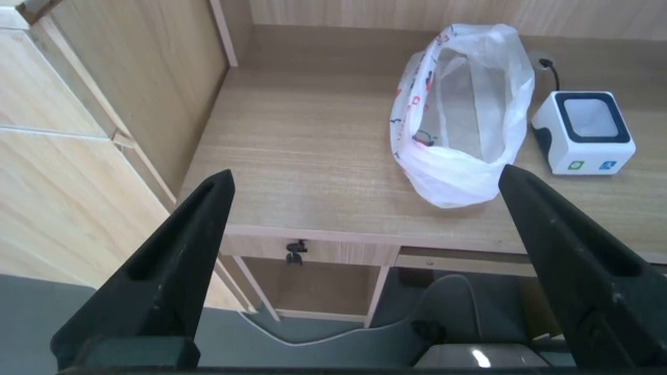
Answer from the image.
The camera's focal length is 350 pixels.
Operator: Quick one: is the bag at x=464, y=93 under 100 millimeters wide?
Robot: nope
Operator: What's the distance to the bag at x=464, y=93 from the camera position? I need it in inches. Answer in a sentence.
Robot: The bag at x=464, y=93 is at a depth of 23.7 inches.
